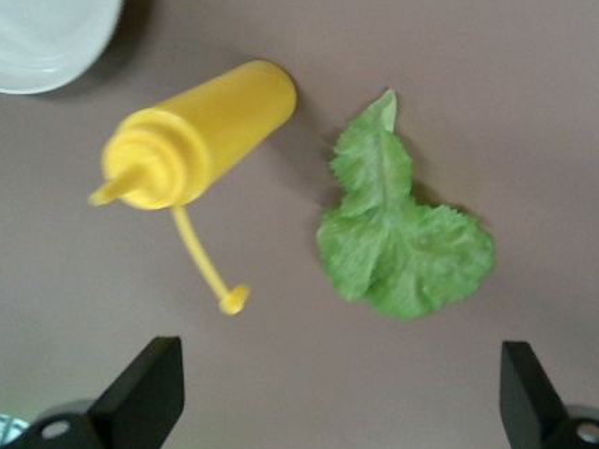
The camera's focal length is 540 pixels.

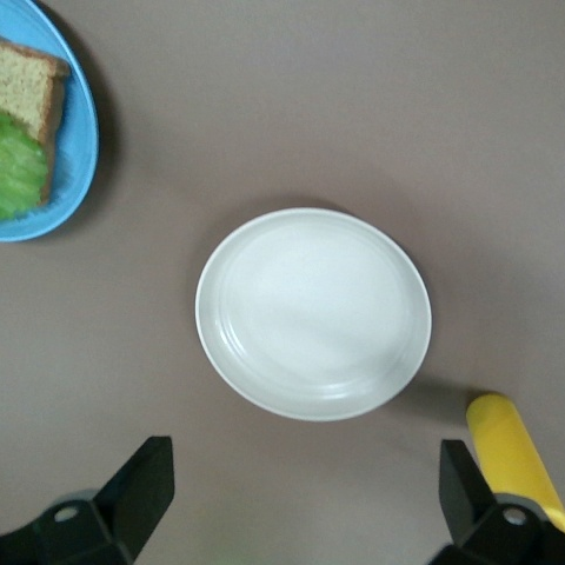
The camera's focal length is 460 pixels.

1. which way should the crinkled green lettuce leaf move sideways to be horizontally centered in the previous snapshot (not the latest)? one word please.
left
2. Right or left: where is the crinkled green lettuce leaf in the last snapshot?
left
